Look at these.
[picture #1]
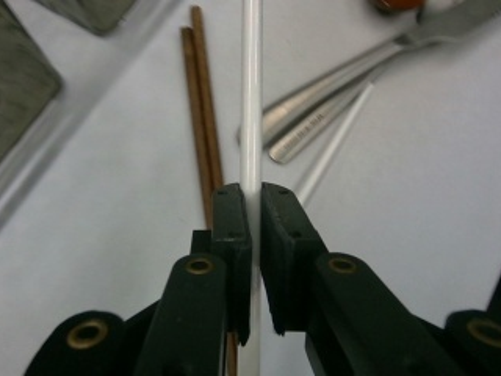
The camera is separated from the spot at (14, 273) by 6.6 inches.
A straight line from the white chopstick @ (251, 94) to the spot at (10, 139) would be 6.2 inches long.
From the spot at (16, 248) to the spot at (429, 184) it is 9.0 inches.
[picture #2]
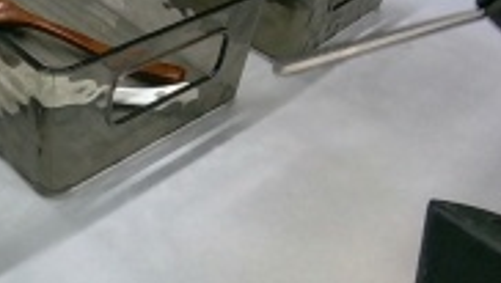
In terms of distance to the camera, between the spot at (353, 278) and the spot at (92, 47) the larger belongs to the spot at (92, 47).
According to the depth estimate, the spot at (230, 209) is 12.1 inches from the camera.
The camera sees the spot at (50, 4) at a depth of 16.4 inches.
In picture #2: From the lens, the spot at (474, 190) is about 14.6 inches away.
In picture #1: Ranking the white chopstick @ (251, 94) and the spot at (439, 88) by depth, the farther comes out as the spot at (439, 88).
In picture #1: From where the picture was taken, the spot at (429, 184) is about 7.7 inches away.
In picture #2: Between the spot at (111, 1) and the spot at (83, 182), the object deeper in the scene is the spot at (111, 1).
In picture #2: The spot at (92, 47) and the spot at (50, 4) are 2.9 inches apart.
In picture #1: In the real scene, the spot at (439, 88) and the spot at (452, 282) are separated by 4.4 inches, point to point.
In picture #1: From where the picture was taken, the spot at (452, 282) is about 7.2 inches away.
